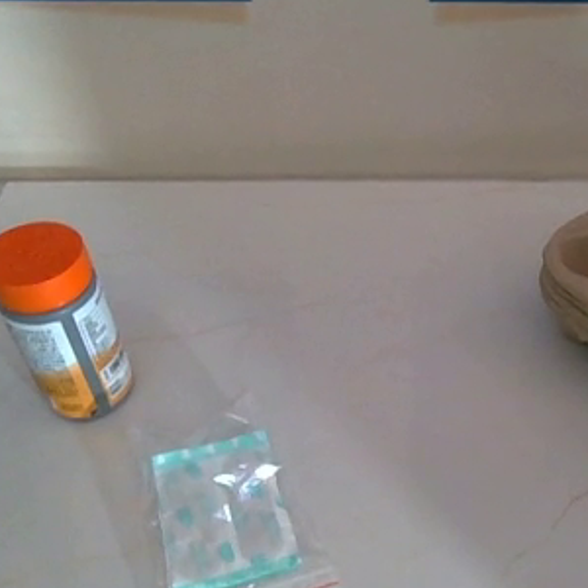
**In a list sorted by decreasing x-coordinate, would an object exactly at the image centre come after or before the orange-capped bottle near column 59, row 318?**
Before.

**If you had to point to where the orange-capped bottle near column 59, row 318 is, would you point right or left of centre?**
Left.

